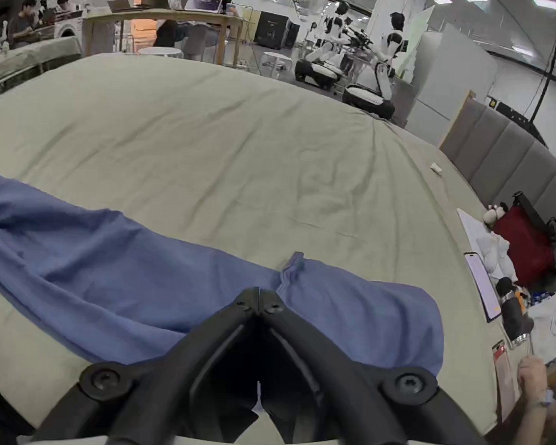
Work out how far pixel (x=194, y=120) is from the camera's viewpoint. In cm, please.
39.8 cm from the camera.

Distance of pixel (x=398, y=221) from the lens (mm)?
Maybe 368 mm.

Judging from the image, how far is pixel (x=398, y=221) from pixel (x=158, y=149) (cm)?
The distance is about 43.7 cm.

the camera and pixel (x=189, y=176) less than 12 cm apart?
nope

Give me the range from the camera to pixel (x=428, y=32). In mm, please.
That's 1937 mm.

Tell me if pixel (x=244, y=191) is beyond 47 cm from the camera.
nope

